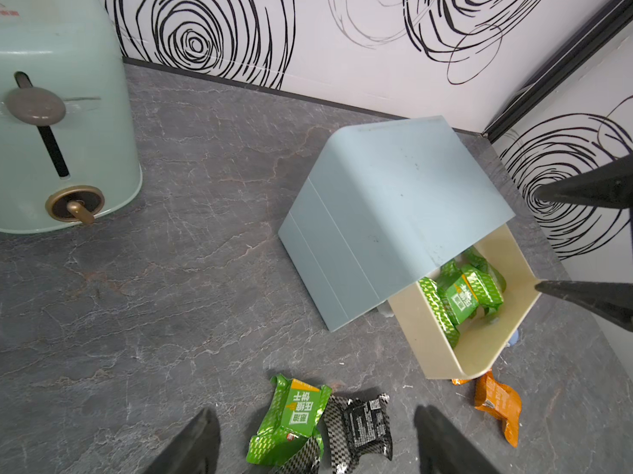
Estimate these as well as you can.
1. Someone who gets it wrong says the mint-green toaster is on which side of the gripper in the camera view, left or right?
right
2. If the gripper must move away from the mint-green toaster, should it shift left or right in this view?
right
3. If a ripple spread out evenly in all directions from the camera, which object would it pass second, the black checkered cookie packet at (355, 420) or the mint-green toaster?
the black checkered cookie packet
